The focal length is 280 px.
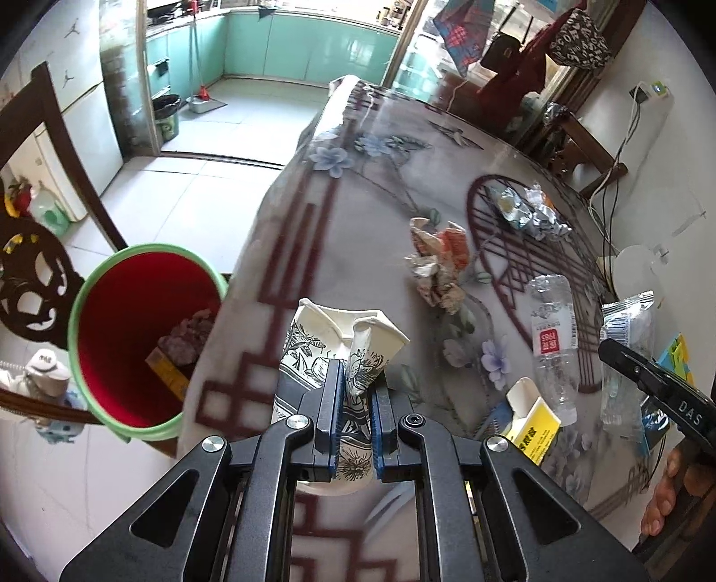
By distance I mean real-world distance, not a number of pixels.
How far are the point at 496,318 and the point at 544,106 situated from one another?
1190mm

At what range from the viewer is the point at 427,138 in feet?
1.42

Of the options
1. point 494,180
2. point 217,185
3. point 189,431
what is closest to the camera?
point 189,431

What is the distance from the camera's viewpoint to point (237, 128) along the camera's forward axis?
1451 mm

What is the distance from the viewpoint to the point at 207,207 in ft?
3.68

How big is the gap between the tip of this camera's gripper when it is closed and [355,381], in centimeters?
3.4

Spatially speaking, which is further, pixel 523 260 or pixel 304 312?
pixel 523 260

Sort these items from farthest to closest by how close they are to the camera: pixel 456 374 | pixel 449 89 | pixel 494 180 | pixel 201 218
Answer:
pixel 201 218 > pixel 449 89 > pixel 494 180 > pixel 456 374

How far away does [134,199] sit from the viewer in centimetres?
103.6

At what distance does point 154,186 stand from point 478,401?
1.61m

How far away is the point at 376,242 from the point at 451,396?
0.17 metres

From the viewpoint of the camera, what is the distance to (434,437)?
0.07 m

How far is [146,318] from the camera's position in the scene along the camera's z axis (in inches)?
14.02

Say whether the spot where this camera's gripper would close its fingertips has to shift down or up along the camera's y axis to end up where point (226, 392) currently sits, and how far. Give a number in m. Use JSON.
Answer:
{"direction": "down", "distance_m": 0.038}

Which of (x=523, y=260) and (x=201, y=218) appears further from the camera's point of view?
(x=201, y=218)

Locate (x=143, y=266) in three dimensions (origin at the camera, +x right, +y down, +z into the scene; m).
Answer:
(-0.287, -0.038, 0.297)

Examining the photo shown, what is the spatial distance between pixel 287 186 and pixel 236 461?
0.28 meters

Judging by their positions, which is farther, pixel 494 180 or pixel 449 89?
pixel 449 89

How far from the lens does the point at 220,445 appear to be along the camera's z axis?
0.06 m

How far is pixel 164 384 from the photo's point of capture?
37.2 centimetres

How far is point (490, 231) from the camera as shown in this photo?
1.144ft

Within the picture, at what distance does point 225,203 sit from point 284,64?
1.76 metres

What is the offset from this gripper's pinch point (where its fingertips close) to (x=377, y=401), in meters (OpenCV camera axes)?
(0.009, 0.001, -0.043)

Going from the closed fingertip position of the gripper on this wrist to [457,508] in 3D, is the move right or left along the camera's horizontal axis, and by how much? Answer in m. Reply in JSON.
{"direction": "right", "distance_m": 0.024}

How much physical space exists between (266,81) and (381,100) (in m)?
2.28

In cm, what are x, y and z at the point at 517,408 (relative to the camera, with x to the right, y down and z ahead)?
(16.7, 11.5, 22.6)

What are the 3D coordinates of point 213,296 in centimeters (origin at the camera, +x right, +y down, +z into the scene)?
(-19.2, 0.3, 34.5)
